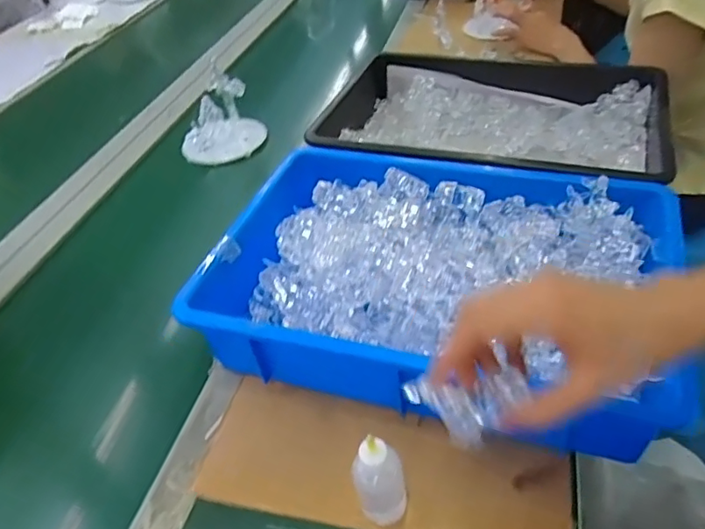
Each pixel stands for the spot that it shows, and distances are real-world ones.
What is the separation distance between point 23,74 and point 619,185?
137.5cm

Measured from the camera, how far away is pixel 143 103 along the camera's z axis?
1772 millimetres

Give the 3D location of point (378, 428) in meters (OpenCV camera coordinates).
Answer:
(0.023, 0.139, 0.463)

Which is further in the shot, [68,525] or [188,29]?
[188,29]

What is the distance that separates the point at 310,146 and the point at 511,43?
0.58 m

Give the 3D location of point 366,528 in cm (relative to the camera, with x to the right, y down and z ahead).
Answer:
(1.1, 20.0, 41.5)

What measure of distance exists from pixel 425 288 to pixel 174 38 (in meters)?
1.61

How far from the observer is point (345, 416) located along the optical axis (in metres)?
0.47

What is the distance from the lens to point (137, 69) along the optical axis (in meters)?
1.71

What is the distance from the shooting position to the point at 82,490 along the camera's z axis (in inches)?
34.48

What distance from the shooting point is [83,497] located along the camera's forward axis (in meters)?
0.88

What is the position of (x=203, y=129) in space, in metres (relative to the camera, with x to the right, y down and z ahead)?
(-0.230, -0.211, 0.871)

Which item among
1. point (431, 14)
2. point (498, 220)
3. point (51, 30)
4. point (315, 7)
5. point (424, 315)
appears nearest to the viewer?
point (424, 315)

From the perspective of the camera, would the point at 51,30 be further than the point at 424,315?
Yes

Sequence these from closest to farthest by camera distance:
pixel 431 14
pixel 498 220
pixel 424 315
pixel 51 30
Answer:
pixel 424 315, pixel 498 220, pixel 431 14, pixel 51 30

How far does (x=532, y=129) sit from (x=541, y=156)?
63mm

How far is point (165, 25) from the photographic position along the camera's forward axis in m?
1.71

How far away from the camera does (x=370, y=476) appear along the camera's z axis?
0.38 m

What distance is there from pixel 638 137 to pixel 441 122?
26.7 cm

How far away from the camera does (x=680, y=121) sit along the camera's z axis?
82.3 cm

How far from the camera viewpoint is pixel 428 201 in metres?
0.57

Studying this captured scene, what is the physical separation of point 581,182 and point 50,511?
0.87 m

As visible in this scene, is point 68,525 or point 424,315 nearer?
point 424,315
